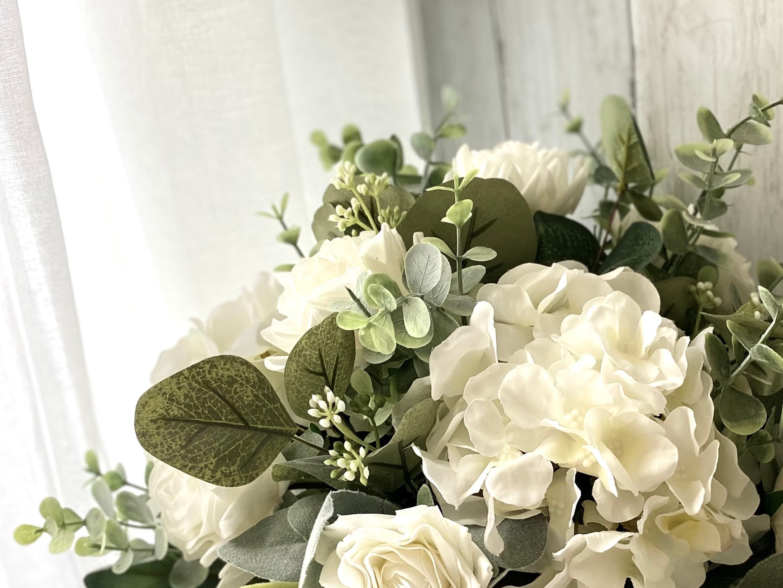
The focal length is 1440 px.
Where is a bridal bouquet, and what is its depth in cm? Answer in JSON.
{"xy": [519, 462], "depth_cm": 54.1}
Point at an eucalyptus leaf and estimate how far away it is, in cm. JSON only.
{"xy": [214, 421], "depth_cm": 57.6}
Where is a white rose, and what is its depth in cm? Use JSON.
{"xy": [405, 587], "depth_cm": 54.1}
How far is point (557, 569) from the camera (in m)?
0.571
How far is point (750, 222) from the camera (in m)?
0.770
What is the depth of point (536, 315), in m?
0.576
